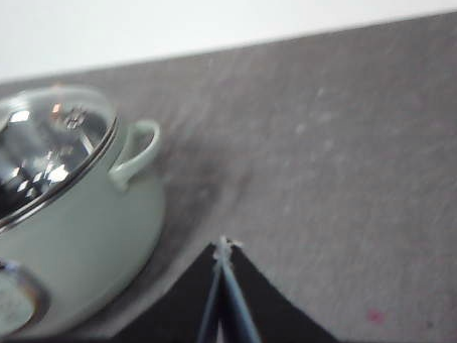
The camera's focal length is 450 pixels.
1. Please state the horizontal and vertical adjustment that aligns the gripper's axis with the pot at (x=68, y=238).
Left: 12.0 centimeters / down: 10.5 centimeters.
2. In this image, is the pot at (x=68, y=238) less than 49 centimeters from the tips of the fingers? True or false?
True.
